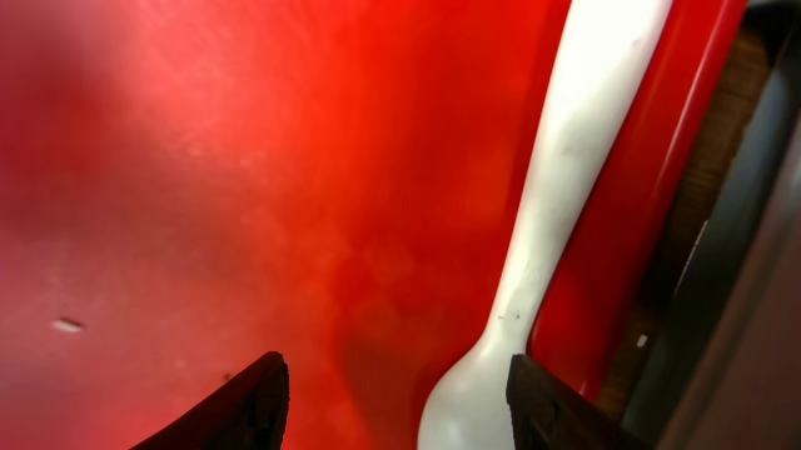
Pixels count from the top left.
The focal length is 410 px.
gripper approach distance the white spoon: 3 centimetres
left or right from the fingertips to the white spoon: right
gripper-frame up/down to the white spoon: up: 7 centimetres
